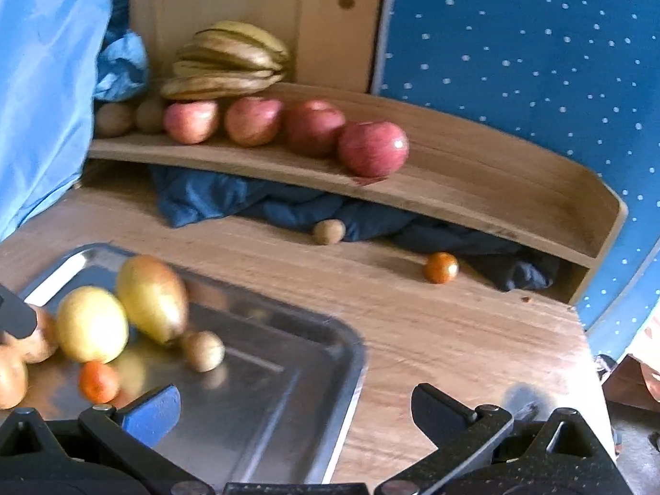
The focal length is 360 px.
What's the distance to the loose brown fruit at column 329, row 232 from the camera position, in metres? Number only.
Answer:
0.358
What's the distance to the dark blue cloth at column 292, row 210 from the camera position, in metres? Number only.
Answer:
0.381
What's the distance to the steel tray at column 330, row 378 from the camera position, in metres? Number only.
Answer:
0.254
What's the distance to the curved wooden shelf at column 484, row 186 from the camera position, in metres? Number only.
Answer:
0.366
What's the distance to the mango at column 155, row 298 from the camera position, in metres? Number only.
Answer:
0.245
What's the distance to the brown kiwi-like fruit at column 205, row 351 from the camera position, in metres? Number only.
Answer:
0.241
